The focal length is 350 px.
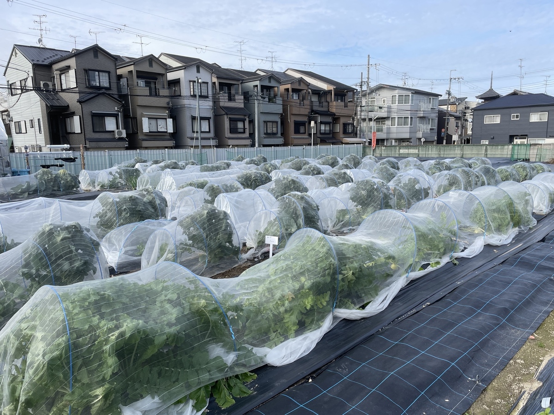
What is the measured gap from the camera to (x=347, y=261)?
5.50m

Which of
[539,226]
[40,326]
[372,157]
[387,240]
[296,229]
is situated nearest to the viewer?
[40,326]

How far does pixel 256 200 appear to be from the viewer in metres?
10.2

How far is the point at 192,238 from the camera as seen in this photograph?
746 centimetres

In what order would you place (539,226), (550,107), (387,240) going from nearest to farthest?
(387,240), (539,226), (550,107)

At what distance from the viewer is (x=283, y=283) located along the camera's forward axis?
192 inches

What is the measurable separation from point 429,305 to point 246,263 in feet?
13.6

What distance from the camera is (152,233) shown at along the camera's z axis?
8055 millimetres

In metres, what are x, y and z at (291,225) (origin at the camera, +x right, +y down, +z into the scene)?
(0.34, 0.44, 8.48)

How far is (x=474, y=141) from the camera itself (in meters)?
39.7

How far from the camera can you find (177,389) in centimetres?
355

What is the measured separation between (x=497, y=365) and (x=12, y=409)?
539 centimetres

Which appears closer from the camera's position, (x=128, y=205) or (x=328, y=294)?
(x=328, y=294)

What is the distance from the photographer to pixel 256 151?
95.8ft

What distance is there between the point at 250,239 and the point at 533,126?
38968 mm

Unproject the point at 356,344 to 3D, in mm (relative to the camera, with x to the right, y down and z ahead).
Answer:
(1119, 1940, 4926)

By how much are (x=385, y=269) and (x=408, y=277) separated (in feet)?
3.42

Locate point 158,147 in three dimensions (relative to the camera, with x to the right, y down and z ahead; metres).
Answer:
(-10.50, -5.30, 30.92)

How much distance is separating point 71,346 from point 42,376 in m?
0.31

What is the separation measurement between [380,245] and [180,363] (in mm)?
4091

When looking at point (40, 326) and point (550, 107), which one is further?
point (550, 107)

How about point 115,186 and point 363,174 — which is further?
point 115,186

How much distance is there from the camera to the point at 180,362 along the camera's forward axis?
362 centimetres
